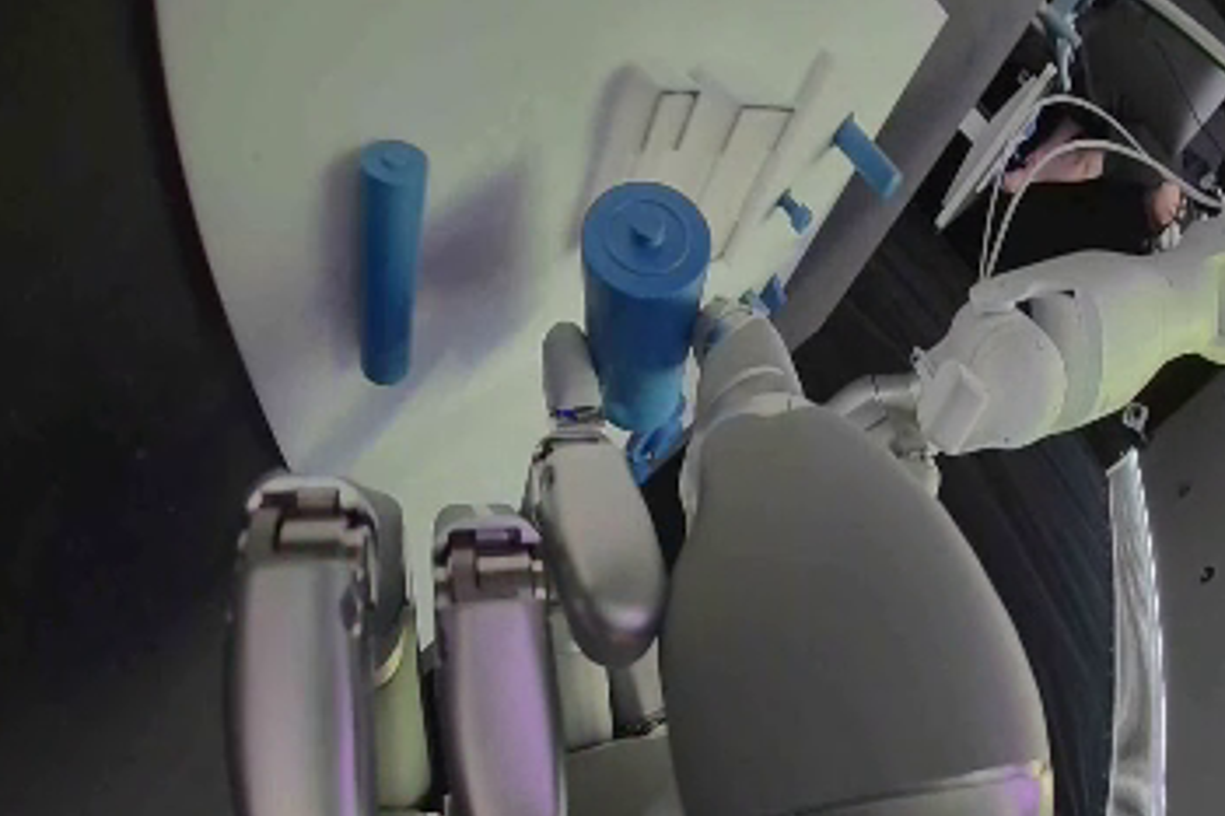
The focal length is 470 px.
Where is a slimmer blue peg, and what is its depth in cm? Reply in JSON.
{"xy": [383, 253], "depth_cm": 8.4}
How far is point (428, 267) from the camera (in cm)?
11.4
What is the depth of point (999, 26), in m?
0.339
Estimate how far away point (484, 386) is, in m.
0.169
